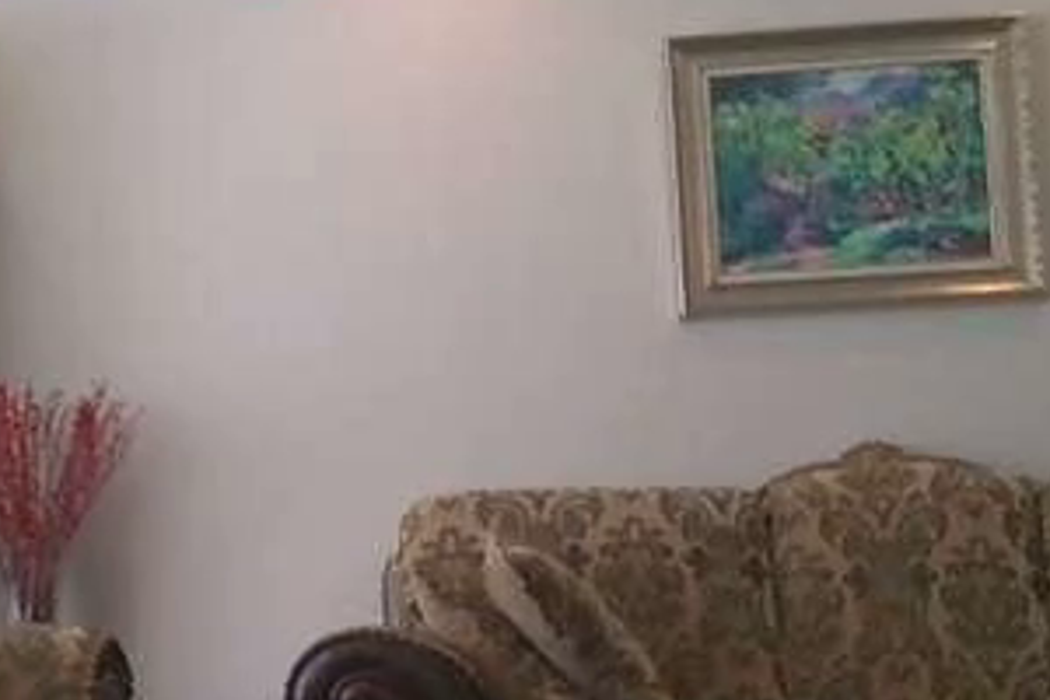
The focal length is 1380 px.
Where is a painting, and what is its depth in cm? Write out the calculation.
Position in the image: (855, 159)
Opposite edges: (678, 178), (1038, 154)
Size in pixels = √((1038 − 678)² + (178 − 154)²) = 361 px
Physical size ≈ 75.2 cm
Depth = focal length × physical size ÷ size in pixels = 1380 × 75.2 ÷ 361 = 287.5 cm
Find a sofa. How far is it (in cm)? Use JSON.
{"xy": [925, 593], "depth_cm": 254.4}
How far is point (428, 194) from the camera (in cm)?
301.9
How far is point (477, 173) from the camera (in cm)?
301.5
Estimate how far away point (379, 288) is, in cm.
300.6
